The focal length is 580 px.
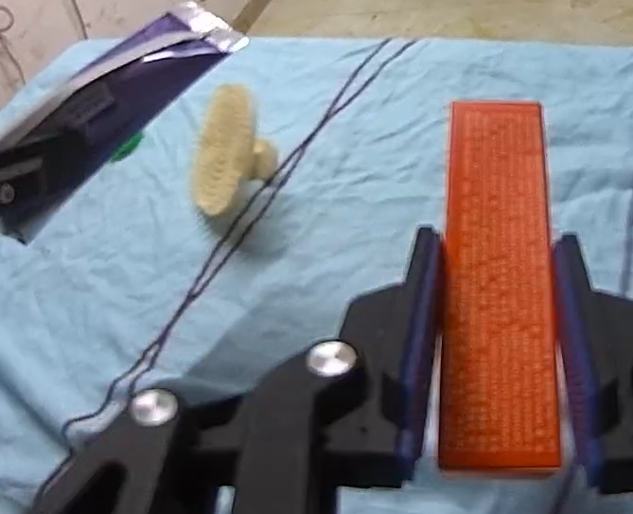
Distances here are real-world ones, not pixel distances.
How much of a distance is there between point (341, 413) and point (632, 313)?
50 millimetres

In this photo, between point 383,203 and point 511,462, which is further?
point 383,203

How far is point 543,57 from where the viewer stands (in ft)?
0.944

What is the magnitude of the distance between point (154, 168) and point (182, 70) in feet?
0.446

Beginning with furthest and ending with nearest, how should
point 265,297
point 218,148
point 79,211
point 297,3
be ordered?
1. point 297,3
2. point 79,211
3. point 218,148
4. point 265,297

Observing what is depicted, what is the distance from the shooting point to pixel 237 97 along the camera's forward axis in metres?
0.267

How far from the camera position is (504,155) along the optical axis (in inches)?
5.07

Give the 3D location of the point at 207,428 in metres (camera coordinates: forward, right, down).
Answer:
(0.084, -0.017, 0.026)

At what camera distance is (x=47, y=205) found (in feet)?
0.595

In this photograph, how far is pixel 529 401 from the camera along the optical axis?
101mm

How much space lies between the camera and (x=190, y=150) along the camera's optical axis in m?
0.328

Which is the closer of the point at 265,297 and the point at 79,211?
the point at 265,297

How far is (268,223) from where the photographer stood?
0.891ft

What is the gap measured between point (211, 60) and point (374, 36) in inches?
69.83

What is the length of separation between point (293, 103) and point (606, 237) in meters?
0.192

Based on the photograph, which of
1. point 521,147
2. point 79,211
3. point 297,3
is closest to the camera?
point 521,147

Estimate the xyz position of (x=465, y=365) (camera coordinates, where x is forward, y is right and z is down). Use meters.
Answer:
(0.108, 0.027, 0.021)

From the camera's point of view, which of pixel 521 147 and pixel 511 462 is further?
pixel 521 147

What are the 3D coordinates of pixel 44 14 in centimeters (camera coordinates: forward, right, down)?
(119.7, -68.1, -50.2)

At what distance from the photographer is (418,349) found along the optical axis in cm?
9.0

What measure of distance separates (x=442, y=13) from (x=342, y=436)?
77.83 inches

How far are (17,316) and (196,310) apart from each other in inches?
4.33

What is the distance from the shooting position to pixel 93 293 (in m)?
0.273
